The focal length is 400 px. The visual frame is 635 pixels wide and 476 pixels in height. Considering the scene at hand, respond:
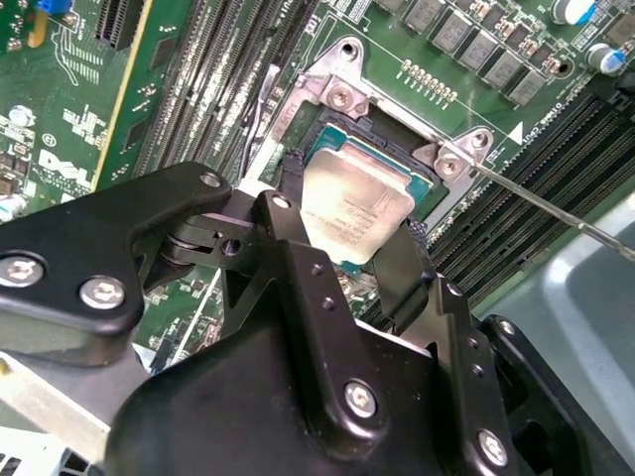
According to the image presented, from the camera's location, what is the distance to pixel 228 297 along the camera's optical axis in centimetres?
10.6

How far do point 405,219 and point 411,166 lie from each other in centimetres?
2.0

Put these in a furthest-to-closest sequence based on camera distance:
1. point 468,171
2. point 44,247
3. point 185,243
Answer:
point 468,171, point 185,243, point 44,247

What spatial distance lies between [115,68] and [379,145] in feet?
0.315

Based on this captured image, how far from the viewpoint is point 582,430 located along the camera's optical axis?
0.277 ft

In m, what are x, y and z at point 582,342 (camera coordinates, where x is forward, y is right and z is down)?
(0.142, 0.097, 0.039)

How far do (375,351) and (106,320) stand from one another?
52 millimetres

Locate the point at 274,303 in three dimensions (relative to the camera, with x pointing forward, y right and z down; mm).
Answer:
(85, -9, 15)

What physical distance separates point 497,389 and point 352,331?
1.39 inches

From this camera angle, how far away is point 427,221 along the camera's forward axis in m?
0.159

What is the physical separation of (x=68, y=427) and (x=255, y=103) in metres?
0.109

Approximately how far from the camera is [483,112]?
135 millimetres

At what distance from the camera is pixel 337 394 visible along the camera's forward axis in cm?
6.0

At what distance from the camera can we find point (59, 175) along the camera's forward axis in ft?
0.529

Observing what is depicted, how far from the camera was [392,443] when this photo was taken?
6.6 centimetres

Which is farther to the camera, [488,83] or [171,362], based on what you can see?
[171,362]

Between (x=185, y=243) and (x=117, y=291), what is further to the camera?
(x=185, y=243)

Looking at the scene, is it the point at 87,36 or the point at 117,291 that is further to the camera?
the point at 87,36

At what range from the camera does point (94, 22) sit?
127 mm

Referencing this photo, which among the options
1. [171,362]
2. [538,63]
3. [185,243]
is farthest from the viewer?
[171,362]

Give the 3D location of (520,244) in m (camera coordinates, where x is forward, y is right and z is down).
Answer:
(0.162, 0.085, 0.004)

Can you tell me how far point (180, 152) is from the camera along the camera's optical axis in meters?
0.148

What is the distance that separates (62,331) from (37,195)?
5.63 inches
